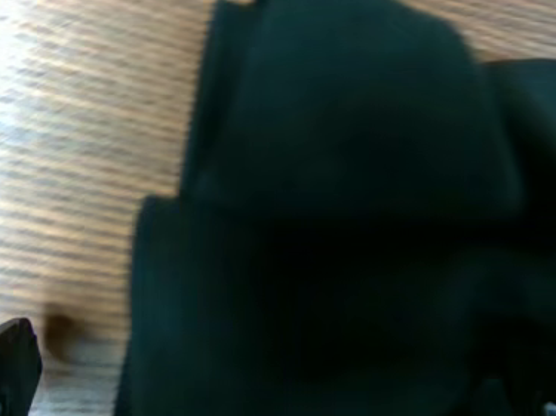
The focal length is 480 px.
Which ways, and how much each, should the gripper shift so its fingertips land on the fabric located at [430, 193], in centimetres?

The gripper-frame move from the fingertips to the fabric located at [430, 193] is 3.7 cm right, 1.9 cm up and 2.8 cm forward.

